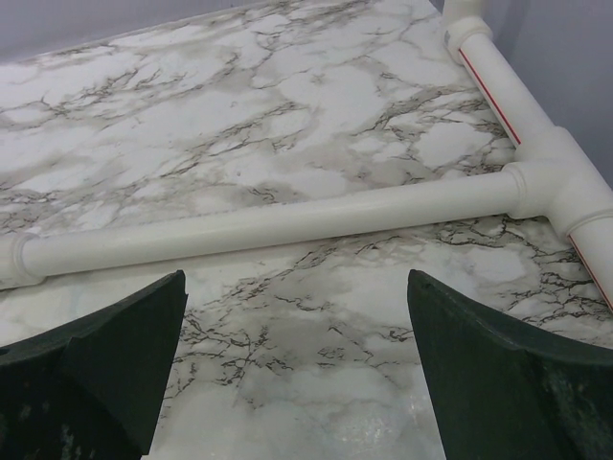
Which is nearer to the camera, would you say: point (61, 302) or point (409, 38)?
a: point (61, 302) b: point (409, 38)
Answer: a: point (61, 302)
Kindly provide the distance between point (523, 20) and point (442, 276).
a: 5 in b: 10 in
Answer: b: 10 in
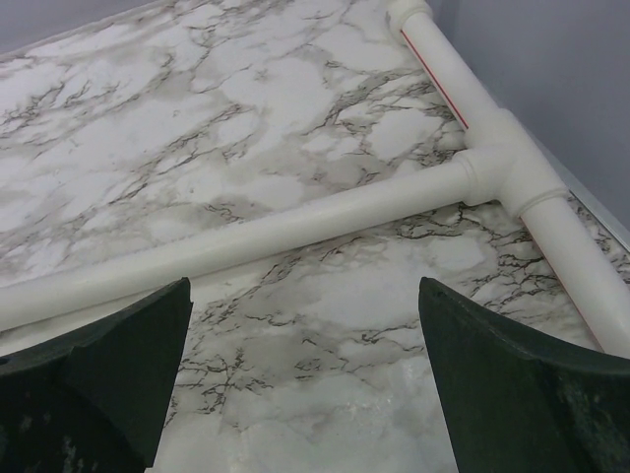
Which is nearer to the camera, would you say: point (457, 302) or point (218, 329)?
a: point (218, 329) b: point (457, 302)
Answer: b: point (457, 302)
Kindly provide the distance between point (457, 302) and point (481, 106).
a: 7 in b: 4 in c: 22 in d: 13 in
Answer: a: 7 in
